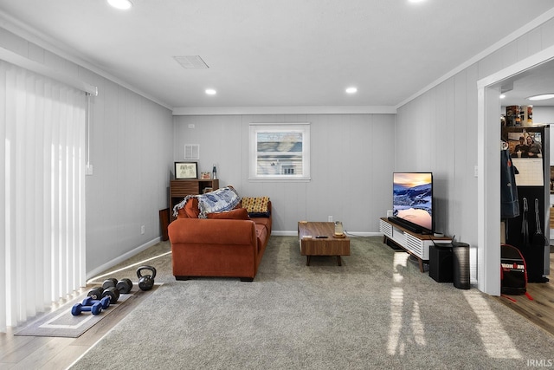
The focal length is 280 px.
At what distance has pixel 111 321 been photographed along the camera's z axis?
2.29 m

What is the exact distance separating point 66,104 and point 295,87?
2.86 m

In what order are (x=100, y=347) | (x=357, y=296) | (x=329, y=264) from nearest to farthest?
(x=100, y=347) → (x=357, y=296) → (x=329, y=264)

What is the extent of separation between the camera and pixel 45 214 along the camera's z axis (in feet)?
8.48

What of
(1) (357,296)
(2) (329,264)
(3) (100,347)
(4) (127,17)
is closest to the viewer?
(3) (100,347)

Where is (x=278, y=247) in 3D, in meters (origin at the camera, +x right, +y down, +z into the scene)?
(0.02, 1.03, 4.57)

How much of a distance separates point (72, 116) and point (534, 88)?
5.81 meters

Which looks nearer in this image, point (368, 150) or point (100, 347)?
point (100, 347)

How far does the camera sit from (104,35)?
2.58m

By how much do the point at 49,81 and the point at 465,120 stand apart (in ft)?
14.2

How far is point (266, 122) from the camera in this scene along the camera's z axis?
18.0ft

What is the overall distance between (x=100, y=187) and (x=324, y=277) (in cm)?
294

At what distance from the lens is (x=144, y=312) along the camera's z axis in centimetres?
243

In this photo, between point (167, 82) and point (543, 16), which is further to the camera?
point (167, 82)

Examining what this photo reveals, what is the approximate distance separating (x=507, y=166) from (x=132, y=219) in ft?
15.8

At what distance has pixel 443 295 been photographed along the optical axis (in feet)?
9.05

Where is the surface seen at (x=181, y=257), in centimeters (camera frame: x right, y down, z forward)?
(-108, 82, 312)

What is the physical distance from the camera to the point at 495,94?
2805mm

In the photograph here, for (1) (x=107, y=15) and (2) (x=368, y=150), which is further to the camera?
(2) (x=368, y=150)

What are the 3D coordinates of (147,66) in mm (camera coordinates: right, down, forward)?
(-1556, -1426, 3336)

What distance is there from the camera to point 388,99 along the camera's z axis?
15.8ft

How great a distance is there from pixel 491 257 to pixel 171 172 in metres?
5.12

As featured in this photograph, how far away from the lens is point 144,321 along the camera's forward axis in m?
2.27
